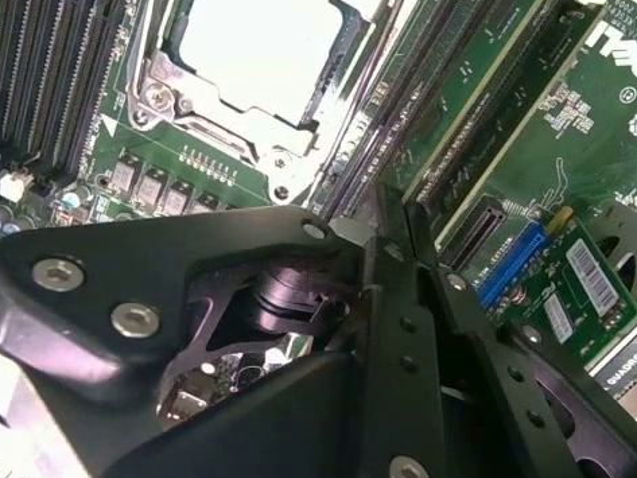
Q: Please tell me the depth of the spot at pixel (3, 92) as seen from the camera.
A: 19.5 centimeters
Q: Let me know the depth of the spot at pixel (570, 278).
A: 15.2 centimeters
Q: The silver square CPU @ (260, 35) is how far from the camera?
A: 16.6 centimeters
